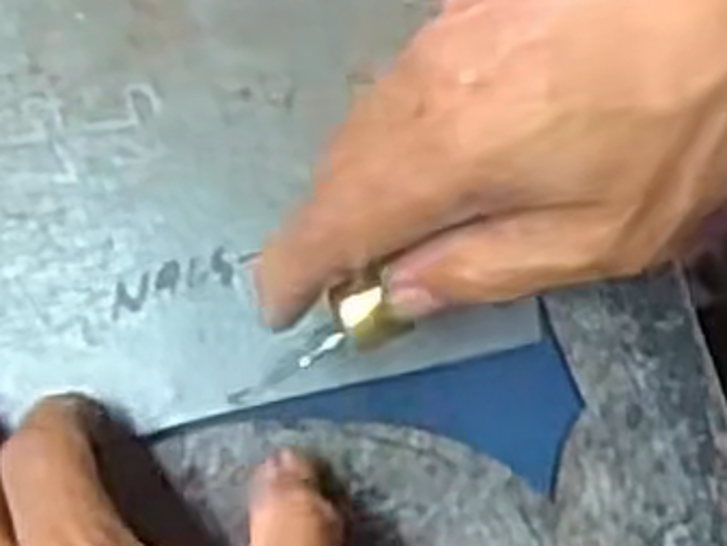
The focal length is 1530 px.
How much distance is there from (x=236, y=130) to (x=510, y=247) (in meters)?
0.12

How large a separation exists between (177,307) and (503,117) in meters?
0.14

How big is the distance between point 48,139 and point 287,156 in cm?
6.7

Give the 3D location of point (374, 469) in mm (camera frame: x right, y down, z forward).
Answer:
(3, 53, 414)

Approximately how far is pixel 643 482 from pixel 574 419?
0.03 m

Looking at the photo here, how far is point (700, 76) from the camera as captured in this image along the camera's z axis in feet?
1.02

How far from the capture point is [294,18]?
437mm

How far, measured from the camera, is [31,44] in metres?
0.44

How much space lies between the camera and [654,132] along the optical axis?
314 millimetres

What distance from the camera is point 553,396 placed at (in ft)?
1.35

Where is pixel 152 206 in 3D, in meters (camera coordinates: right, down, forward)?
(-0.058, -0.019, 0.431)

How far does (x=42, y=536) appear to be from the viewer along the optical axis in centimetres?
34.9

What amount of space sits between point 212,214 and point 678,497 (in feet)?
0.49

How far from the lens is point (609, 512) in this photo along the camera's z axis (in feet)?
1.33

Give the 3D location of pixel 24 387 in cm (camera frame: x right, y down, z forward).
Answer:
(-9.1, 3.1, 42.1)

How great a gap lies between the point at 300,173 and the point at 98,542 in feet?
0.41

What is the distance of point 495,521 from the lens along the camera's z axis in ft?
1.34

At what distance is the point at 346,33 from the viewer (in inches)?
17.15
